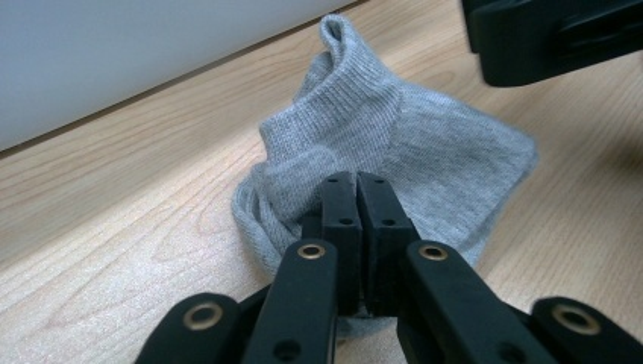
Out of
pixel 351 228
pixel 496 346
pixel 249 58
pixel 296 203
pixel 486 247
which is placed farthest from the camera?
pixel 249 58

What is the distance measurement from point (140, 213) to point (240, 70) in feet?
0.279

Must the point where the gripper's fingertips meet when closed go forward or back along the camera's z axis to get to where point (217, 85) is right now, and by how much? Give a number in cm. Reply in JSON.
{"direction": "forward", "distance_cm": 4.1}

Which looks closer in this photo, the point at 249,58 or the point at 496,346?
the point at 496,346

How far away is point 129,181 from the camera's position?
0.121 metres

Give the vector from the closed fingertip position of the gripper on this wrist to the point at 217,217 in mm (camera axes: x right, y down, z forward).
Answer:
(-46, 5, 3)

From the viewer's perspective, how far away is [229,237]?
111 millimetres

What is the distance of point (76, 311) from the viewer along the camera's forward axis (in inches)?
3.73

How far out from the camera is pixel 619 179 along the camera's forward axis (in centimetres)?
14.8

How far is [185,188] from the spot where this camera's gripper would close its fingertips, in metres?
0.061

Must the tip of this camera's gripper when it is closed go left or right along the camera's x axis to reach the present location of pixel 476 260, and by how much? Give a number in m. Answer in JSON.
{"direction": "right", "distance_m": 0.041}

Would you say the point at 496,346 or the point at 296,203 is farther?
the point at 296,203

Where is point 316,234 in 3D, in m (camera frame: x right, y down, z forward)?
(-0.001, 0.013, 0.083)

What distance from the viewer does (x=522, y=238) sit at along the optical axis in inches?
4.90

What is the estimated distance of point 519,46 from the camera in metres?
0.089

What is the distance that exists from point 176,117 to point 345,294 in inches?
4.27

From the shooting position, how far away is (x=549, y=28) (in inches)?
3.35

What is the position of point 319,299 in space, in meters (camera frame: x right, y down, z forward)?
(0.000, 0.020, 0.055)

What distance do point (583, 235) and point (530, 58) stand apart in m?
0.081

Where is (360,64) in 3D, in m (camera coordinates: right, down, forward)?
(0.012, -0.036, 0.100)

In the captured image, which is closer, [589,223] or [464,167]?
[464,167]

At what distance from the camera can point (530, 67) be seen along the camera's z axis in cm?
9.2

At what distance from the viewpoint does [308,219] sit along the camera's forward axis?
9.0 cm

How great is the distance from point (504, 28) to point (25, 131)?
0.530 feet

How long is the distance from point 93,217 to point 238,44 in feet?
0.333

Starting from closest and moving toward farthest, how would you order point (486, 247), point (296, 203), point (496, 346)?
point (496, 346) < point (296, 203) < point (486, 247)
